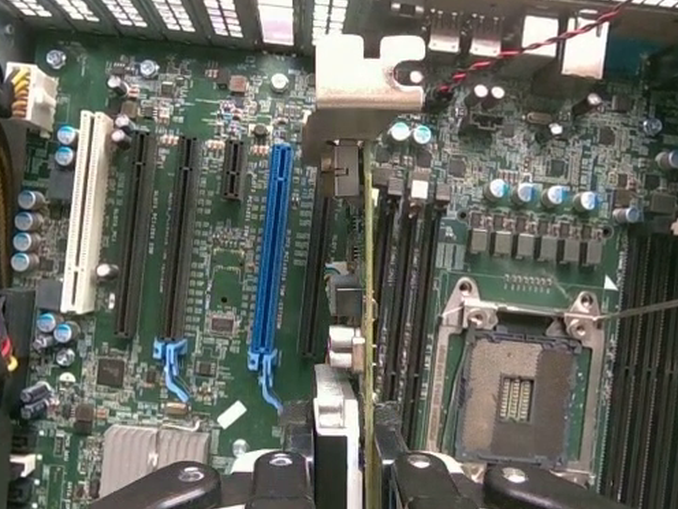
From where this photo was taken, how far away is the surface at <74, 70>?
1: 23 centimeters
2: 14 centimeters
1
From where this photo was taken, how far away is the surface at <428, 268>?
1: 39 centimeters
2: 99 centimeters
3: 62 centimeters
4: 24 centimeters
4
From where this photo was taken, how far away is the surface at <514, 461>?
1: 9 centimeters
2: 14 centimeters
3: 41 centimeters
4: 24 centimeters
4
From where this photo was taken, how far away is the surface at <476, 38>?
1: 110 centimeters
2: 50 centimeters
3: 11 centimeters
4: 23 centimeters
4
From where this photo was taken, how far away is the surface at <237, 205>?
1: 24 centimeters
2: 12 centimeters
1
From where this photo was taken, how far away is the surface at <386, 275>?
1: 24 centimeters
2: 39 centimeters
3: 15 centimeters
1
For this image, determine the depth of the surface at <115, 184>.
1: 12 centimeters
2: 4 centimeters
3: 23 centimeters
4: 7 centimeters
3
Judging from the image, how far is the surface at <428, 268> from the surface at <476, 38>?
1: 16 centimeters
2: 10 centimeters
2
